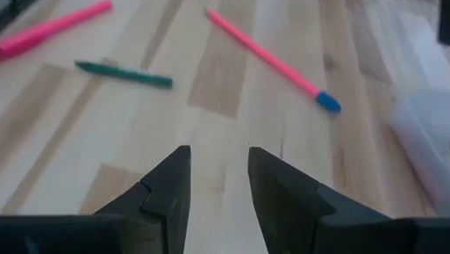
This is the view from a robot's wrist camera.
Of the green pen at (125,74) or the thick pink marker at (44,29), which one would someone be wrong to call the one on the left in this photo?
the green pen

If the arm must stay on the far side of the green pen at (125,74) from the thick pink marker at (44,29), which side of the green pen at (125,74) should it be on, right or left?
right

Treated as a south-up map, would the green pen at (125,74) lie to the south of the thick pink marker at (44,29)?
no

